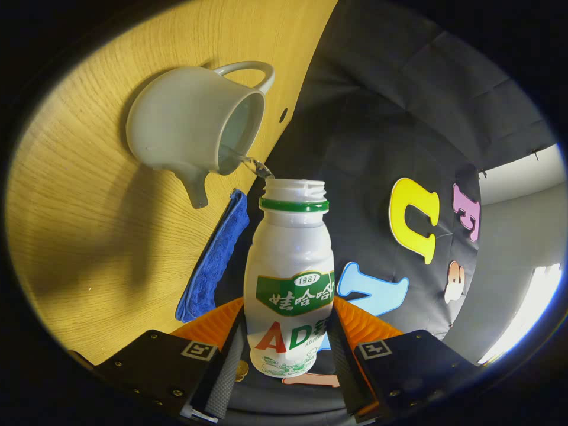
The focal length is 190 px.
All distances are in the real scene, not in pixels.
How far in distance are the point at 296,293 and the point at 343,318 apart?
0.044 meters

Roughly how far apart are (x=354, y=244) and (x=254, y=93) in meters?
0.504

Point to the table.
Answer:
[84,236]

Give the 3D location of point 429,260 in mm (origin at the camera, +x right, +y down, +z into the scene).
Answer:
(535, 194, 522)

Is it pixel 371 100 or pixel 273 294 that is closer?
pixel 273 294

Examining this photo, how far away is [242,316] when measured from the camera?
107 millimetres

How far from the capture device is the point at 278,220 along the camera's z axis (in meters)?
0.095

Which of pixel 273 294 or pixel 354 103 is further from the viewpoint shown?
pixel 354 103

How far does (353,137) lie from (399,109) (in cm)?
25.4

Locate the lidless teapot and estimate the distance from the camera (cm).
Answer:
(189, 129), 5.7 cm

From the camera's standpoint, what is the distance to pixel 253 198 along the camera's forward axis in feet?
1.731

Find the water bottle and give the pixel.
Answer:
(290,278)

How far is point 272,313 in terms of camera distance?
90 millimetres

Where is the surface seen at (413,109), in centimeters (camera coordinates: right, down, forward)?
(47.1, -43.6, 47.3)

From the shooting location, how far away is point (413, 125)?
50.3 cm

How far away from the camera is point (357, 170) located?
21.06 inches

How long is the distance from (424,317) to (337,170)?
727 mm

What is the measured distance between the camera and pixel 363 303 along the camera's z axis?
454 mm

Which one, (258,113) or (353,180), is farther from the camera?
(353,180)

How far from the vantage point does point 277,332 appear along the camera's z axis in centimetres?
9.1
